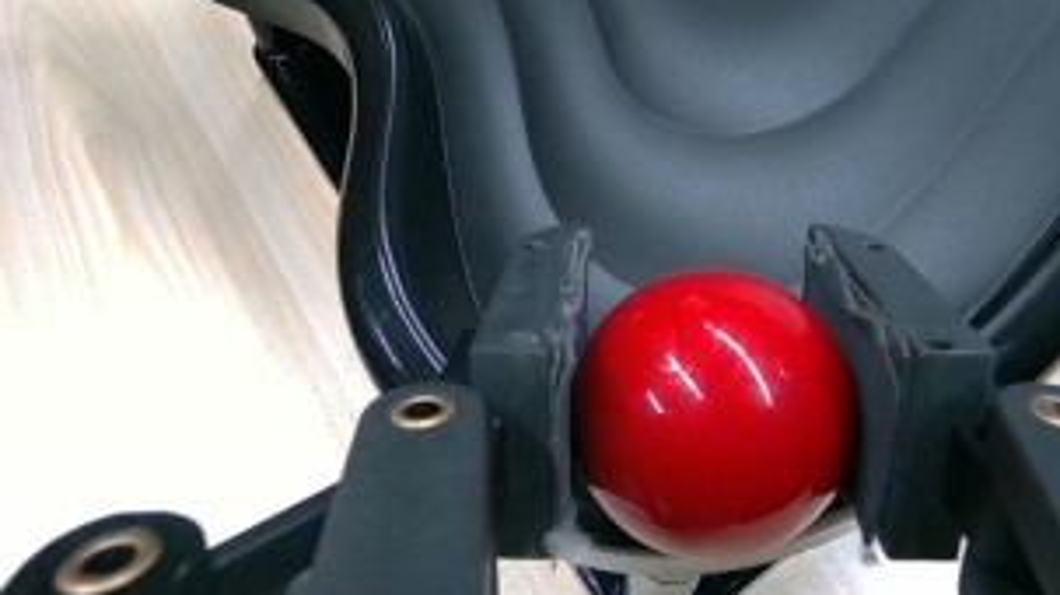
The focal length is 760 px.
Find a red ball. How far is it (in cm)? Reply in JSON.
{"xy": [715, 404], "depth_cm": 8.2}
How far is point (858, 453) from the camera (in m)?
0.087
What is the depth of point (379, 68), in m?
0.157
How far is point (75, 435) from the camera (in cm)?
22.3
